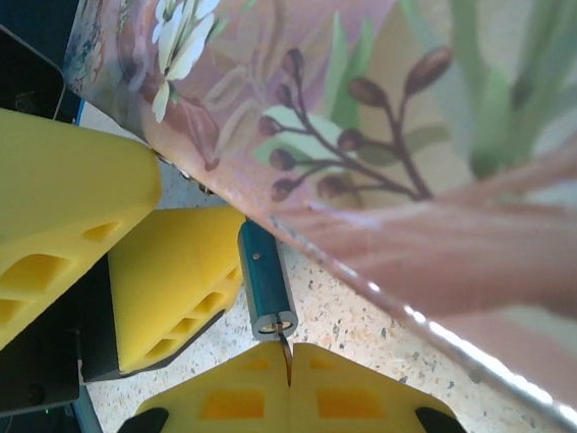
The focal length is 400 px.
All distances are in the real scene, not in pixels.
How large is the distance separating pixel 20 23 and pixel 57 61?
0.194ft

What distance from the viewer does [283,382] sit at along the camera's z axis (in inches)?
2.84

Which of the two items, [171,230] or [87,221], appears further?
[171,230]

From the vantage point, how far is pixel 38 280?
0.08m

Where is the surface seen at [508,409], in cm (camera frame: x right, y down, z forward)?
(5.6, 4.9, 10.1)

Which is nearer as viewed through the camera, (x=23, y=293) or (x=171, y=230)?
(x=23, y=293)

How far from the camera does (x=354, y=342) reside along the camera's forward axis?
0.14 meters

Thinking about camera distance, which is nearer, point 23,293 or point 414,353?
point 23,293

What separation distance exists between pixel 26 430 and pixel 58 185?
14.64 inches

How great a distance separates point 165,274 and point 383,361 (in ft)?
0.25

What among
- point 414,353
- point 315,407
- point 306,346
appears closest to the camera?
point 315,407

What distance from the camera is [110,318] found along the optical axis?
134mm

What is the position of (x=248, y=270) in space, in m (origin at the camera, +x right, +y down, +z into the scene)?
(-0.010, 0.013, 0.098)

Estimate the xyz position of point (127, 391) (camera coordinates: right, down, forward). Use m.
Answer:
(-0.113, 0.123, 0.277)

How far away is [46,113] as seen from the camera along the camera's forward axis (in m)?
0.16

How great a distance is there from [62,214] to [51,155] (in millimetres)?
12

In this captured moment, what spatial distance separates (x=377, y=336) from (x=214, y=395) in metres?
0.08

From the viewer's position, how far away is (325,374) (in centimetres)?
7.5

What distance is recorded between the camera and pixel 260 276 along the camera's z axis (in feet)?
0.31

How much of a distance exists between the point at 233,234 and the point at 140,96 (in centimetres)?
4.8

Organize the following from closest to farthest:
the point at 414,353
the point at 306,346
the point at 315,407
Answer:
the point at 315,407
the point at 306,346
the point at 414,353

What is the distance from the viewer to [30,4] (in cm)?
53.1

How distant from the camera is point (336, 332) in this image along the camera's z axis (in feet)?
0.48
